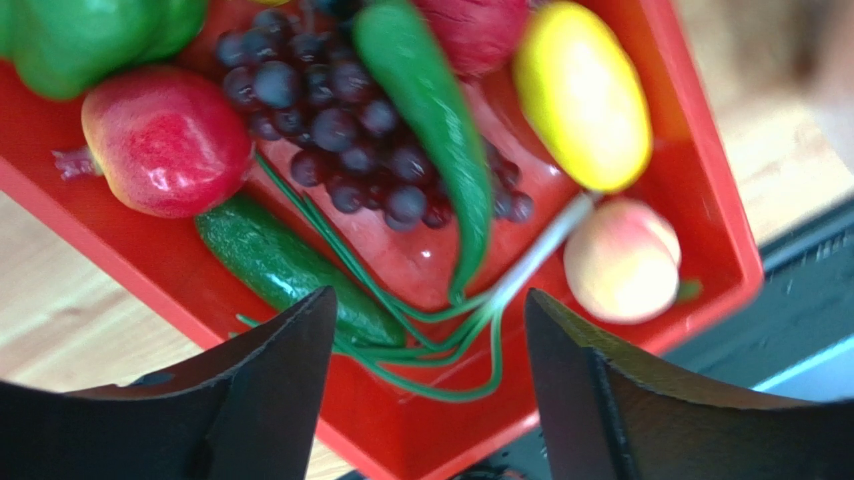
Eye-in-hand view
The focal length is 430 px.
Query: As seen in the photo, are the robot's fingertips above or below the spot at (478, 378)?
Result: Above.
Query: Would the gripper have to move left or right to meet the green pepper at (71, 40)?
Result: Left.
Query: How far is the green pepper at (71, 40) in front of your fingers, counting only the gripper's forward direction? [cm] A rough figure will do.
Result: 9 cm.
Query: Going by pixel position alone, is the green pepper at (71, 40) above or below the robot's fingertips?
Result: Above.
